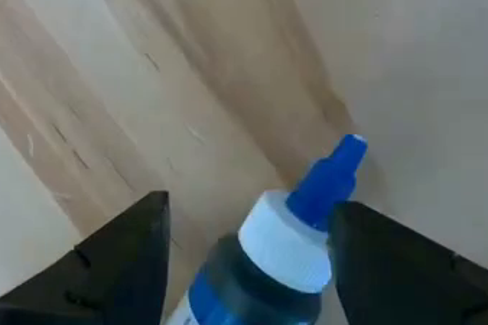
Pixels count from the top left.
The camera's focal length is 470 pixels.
Aiming the tool tip at the blue-capped bottle at (272, 266) without moving forward requires 0.6 centimetres to the right and 1.7 centimetres down.
From the look of it, the blue-capped bottle at (272, 266) is 11.9 centimetres from the camera.
